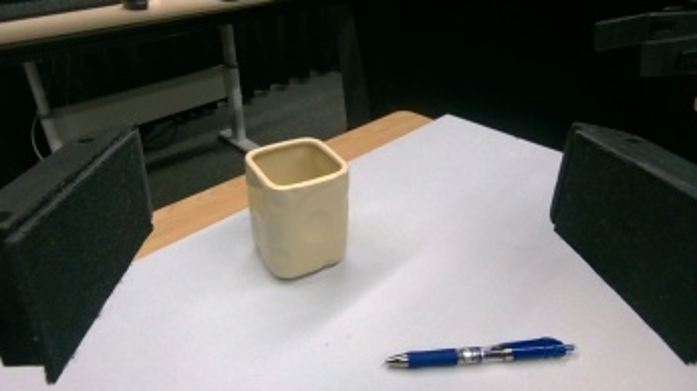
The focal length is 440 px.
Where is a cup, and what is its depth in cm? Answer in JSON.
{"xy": [297, 204], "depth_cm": 37.1}
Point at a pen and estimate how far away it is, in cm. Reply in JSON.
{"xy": [544, 347], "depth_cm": 33.4}
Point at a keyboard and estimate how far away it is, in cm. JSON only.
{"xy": [11, 13], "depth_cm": 119.5}
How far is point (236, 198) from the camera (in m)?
0.57
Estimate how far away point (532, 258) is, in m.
0.43
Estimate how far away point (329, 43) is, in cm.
280.5
